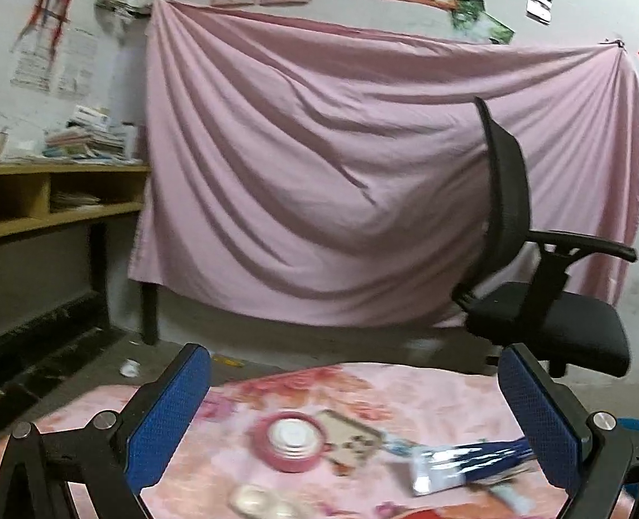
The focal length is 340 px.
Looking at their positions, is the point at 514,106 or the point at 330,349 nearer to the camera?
the point at 514,106

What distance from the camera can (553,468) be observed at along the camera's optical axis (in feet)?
0.190

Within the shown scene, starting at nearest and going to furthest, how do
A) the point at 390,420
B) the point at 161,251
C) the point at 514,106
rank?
the point at 390,420, the point at 514,106, the point at 161,251

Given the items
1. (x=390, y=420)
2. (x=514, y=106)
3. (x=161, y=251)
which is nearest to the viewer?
(x=390, y=420)

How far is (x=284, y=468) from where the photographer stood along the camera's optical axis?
0.790 feet

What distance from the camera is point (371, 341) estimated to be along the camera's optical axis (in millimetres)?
1213

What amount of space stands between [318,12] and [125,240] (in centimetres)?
116.1

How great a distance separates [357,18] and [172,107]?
2.355 feet

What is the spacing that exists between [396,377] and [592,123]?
1.255 m

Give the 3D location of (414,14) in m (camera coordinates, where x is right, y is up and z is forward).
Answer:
(0.319, 0.871, 0.961)

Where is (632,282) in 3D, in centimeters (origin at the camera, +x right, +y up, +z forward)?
(135.7, -11.6, 103.6)

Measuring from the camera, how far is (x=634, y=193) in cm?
83.8

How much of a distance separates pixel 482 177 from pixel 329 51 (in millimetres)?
648

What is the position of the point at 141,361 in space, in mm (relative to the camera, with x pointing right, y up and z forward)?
(-695, -395, 1163)

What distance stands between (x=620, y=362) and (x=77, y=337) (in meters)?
1.762

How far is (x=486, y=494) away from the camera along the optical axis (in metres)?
0.213

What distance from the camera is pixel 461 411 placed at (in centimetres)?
32.9

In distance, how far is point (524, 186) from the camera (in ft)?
2.947

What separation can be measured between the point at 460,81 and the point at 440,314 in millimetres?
796

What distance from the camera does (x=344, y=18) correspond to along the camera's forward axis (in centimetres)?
99.6

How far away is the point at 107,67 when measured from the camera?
3.545ft

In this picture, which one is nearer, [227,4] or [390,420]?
[390,420]

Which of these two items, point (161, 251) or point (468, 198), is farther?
point (161, 251)
